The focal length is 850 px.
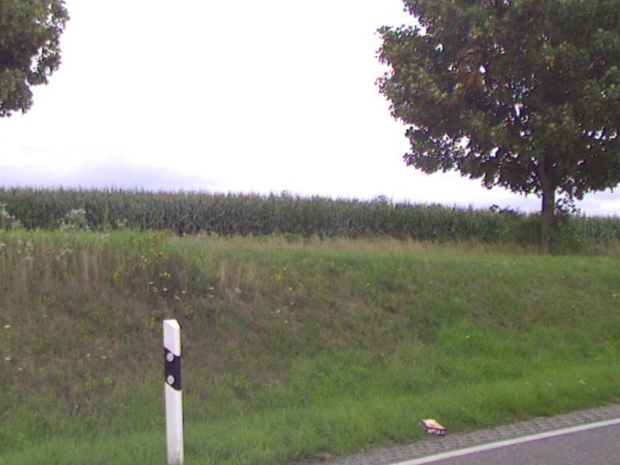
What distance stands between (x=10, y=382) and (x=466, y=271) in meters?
8.32

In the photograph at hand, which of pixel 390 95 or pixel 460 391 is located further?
pixel 390 95

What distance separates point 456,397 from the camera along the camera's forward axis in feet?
27.7

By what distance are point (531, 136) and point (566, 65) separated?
227 centimetres

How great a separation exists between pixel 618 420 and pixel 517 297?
223 inches

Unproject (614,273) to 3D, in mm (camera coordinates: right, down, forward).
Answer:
(5341, 737, 16257)

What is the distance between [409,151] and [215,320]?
17.8 m

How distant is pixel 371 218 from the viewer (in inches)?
1367

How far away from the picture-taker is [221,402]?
8.62 m

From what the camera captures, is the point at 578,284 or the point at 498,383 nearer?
the point at 498,383

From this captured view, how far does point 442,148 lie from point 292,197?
29.3 feet

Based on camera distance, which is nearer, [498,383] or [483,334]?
[498,383]

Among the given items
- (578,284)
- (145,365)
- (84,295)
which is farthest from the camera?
(578,284)

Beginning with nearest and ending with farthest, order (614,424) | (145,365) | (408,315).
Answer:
(614,424) < (145,365) < (408,315)

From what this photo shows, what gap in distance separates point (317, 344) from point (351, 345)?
1.70 feet

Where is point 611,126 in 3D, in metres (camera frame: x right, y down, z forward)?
(7.86, -2.67, 24.35)

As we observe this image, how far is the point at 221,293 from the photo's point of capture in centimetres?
1082

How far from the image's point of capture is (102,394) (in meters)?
8.02

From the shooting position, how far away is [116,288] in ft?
32.6

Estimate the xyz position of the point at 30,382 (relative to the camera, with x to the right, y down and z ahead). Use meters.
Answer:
(-2.71, 1.40, 7.88)

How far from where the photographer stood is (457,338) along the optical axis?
11.9m

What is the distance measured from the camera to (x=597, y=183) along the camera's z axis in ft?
82.0

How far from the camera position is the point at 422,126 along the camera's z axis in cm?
2591
